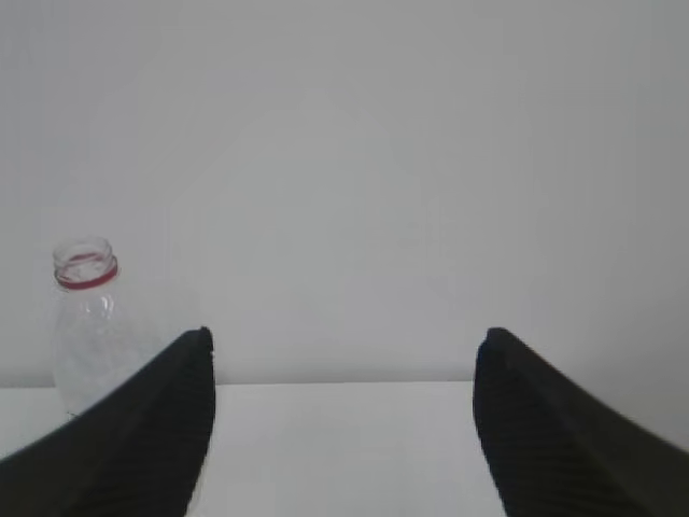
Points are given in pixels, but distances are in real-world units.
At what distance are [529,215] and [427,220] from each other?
81 millimetres

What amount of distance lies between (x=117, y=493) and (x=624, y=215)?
44.1 cm

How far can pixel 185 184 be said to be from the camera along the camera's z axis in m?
0.411

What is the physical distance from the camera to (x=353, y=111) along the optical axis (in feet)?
1.270

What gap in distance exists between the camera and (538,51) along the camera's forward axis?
0.370 meters

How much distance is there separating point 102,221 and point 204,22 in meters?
0.177

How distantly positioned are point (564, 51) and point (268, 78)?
0.681ft

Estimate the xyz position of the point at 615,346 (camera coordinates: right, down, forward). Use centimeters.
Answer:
(24.6, 9.9, 48.9)

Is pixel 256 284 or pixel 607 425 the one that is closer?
pixel 607 425

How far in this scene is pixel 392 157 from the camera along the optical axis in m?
0.404

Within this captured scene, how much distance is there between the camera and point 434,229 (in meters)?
0.434

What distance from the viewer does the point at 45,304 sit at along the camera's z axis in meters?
0.460

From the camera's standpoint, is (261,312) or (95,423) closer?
(95,423)

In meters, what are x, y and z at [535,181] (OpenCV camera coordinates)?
(0.147, -0.045, 0.415)

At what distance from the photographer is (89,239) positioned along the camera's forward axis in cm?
30.2

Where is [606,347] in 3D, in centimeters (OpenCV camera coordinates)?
(23.9, 10.0, 49.0)

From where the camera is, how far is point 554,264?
44.9 cm

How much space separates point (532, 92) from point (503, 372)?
1.072ft

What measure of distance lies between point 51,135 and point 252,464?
29.3cm

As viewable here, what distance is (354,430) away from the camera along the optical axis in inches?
17.72

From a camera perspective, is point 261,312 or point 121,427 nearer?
point 121,427
